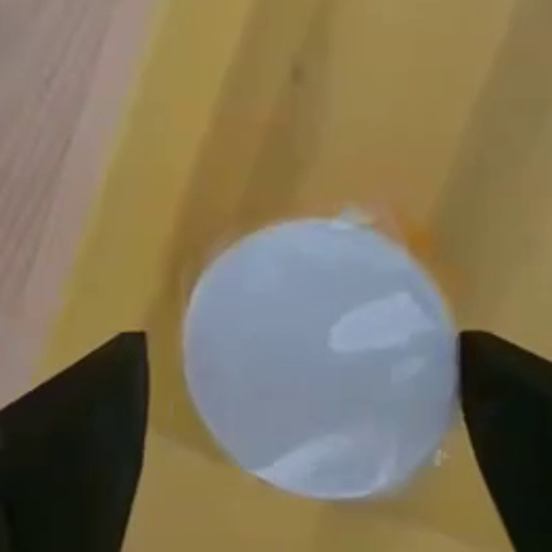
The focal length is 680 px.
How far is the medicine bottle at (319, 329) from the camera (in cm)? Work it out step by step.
True span ≈ 4.2 cm
Edge pixels: (316, 221), (326, 499)
Span in pixels = √((326 - 316)² + (499 - 221)²) = 278 px
Distance from the camera = focal length · true span / span in pixels = 680 · 4.2 / 278 = 10.3 cm
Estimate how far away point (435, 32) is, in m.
0.167
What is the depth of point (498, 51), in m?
0.167
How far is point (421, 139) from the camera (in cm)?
17.1
